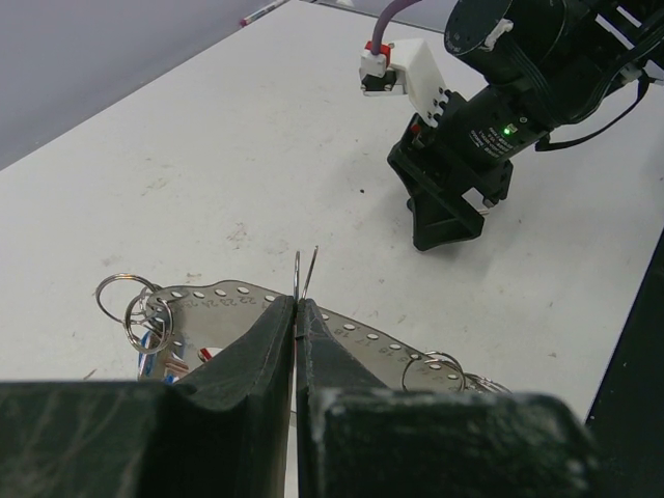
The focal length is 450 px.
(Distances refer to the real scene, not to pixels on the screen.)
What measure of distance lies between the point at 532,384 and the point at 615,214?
0.224 meters

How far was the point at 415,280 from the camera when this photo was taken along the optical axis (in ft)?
1.403

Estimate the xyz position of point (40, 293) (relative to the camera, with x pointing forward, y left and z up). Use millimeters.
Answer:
(438, 295, -45)

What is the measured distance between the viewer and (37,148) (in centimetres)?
60.2

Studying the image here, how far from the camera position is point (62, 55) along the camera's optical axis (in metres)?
0.614

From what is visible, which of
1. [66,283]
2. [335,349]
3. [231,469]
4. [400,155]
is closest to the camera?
[231,469]

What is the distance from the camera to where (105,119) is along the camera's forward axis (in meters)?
0.640

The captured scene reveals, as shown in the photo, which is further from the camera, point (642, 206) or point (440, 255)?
point (642, 206)

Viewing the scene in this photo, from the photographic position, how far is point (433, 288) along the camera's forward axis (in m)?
0.421

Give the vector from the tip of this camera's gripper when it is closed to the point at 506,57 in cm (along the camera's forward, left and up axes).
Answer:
(13.3, -12.0, 13.7)

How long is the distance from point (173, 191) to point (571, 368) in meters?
0.446

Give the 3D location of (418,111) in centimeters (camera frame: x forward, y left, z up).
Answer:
(35.4, -6.7, 10.7)

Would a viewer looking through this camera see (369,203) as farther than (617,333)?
Yes

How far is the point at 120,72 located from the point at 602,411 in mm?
759

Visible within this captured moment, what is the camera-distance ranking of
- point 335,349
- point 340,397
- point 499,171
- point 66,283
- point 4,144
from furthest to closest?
point 4,144
point 66,283
point 499,171
point 335,349
point 340,397

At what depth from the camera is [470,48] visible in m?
0.273

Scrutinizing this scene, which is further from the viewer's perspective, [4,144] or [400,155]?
[4,144]

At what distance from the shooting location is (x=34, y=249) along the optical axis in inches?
18.85

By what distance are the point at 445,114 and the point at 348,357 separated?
320 mm

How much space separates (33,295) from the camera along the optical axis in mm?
438

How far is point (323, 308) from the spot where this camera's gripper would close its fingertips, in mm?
255

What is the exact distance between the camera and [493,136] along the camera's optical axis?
1.120 feet

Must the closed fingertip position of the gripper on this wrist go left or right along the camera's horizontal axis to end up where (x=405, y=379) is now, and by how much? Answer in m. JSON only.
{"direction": "right", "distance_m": 0.051}

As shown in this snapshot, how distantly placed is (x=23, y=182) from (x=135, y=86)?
0.798ft

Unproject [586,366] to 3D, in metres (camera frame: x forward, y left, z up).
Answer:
(0.366, -0.204, -0.095)

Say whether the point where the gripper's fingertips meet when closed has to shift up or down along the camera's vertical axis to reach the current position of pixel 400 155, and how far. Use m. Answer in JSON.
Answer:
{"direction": "up", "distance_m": 0.092}

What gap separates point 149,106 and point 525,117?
538 mm
